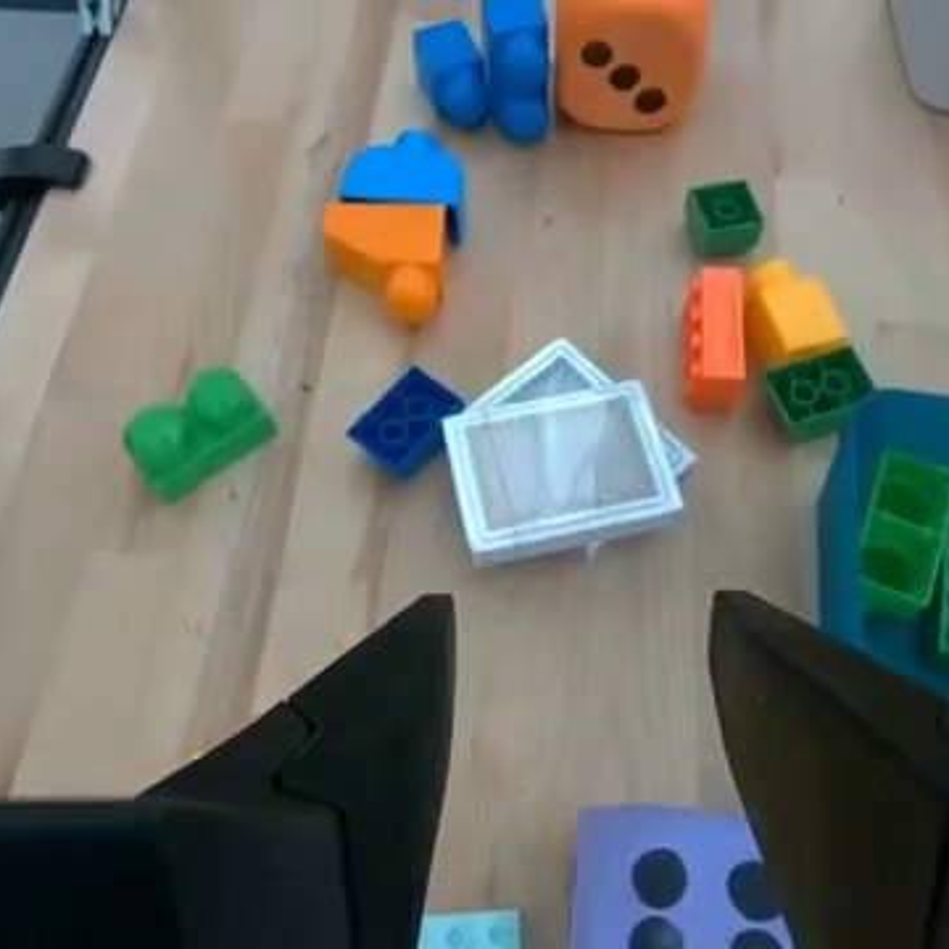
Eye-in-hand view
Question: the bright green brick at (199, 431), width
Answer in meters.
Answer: 0.035 meters

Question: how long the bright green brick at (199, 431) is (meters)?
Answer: 0.062 meters

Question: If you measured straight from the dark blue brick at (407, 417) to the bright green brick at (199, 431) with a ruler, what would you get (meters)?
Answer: 0.096 meters

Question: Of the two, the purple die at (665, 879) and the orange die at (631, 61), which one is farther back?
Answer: The orange die

